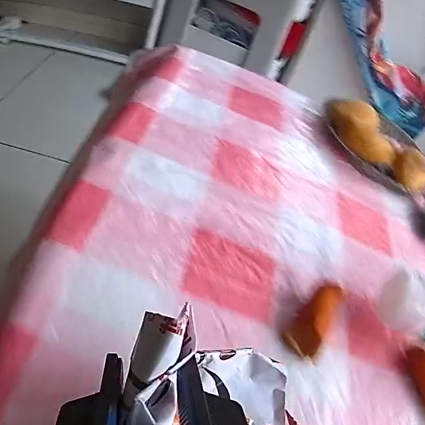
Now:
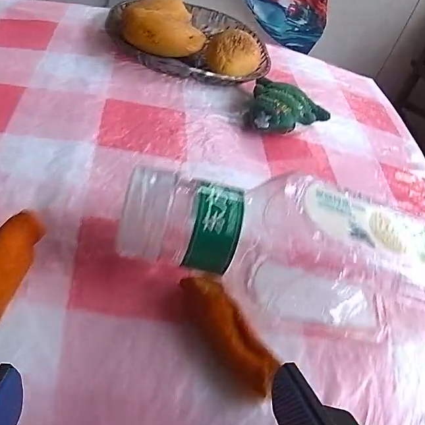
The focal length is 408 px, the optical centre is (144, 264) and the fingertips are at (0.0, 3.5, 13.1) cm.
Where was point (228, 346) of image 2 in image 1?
out of view
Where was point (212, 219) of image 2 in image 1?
out of view
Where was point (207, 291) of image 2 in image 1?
out of view
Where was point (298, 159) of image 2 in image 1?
out of view
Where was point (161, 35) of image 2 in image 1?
[373, 147]
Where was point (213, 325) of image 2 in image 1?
[424, 379]
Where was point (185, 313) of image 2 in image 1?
[406, 369]
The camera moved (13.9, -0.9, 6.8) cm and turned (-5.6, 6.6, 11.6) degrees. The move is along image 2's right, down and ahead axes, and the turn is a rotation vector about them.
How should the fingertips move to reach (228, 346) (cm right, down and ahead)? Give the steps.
Same point in image 1: out of view, so can't triangulate
Depth ~ 16.6 cm
Right of the camera ~ 3.5 cm
Down from the camera ~ 3.5 cm
From the fingertips = (right, down, depth) - fingertips = (3.5, 3.5, 16.6) - (0.0, 3.5, 13.1) = (3.5, 0.0, 3.5) cm
Would the fingertips close on that exact spot? no
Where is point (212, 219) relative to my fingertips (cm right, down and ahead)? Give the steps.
Same point in image 1: out of view, so can't triangulate
Depth ~ 15.8 cm
Right of the camera = (x - centre x) * depth / focal length = (212 - 144) * 15.8 / 408 = 2.6 cm
Down from the camera = (y - centre y) * depth / focal length = (219 - 264) * 15.8 / 408 = -1.7 cm
From the fingertips = (right, down, depth) - fingertips = (2.6, -1.7, 15.8) - (0.0, 3.5, 13.1) = (2.6, -5.2, 2.7) cm
Would the fingertips close on that exact spot? no
